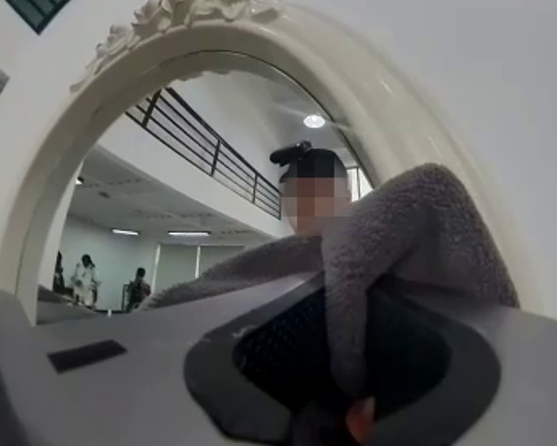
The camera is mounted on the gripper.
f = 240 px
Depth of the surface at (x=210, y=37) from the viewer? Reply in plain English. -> Roughly 0.201 m.
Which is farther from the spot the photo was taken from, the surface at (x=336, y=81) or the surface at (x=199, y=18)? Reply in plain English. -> The surface at (x=199, y=18).
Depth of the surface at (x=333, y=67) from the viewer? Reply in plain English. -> 0.119 m or so.
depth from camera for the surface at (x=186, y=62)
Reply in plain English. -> Estimated at 0.247 m.
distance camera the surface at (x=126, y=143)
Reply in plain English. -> About 2.612 m from the camera.
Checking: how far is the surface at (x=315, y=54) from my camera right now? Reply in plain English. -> About 0.126 m.
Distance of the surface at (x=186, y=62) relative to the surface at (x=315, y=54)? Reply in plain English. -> My estimate is 0.196 m.
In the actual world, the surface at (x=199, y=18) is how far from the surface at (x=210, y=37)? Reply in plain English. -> I get 0.023 m.
